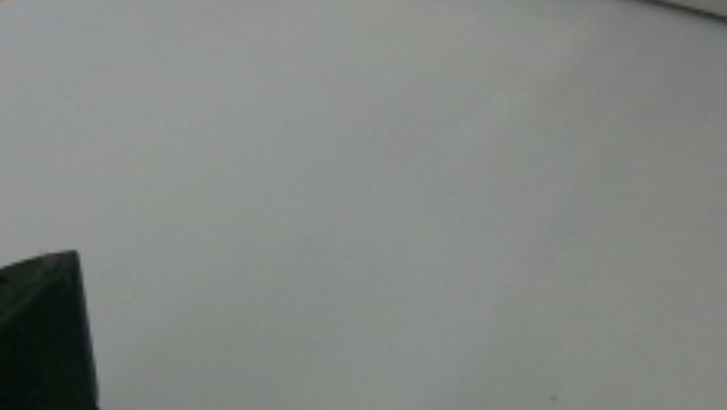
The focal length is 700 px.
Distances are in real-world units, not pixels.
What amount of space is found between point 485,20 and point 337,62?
7.8 centimetres

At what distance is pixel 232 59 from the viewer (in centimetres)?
33.6

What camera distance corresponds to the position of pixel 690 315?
0.22m

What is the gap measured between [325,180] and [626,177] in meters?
0.12

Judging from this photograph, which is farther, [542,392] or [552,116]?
[552,116]

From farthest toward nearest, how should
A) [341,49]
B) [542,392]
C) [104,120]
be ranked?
[341,49], [104,120], [542,392]

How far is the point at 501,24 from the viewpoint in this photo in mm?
343

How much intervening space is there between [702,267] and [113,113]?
24.5 centimetres

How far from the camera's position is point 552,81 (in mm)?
307

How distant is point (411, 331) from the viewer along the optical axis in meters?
0.22

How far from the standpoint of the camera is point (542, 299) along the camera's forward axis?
0.22 m

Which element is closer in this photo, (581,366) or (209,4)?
(581,366)

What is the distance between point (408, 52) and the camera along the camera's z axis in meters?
0.33

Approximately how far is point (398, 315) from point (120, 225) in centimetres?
11.1

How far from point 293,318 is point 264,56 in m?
0.16

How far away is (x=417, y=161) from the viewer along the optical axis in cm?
27.5

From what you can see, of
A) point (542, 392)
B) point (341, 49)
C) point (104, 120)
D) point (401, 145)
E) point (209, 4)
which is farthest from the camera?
point (209, 4)

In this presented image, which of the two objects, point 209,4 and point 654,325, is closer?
point 654,325

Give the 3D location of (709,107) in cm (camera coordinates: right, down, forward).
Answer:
(14.5, -4.1, 28.8)

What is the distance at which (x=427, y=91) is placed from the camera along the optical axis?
30.7cm

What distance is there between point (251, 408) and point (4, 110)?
0.658 feet

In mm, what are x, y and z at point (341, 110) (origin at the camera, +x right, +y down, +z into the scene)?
(-10, -41, 301)

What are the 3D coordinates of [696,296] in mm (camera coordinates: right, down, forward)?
(107, 29, 221)
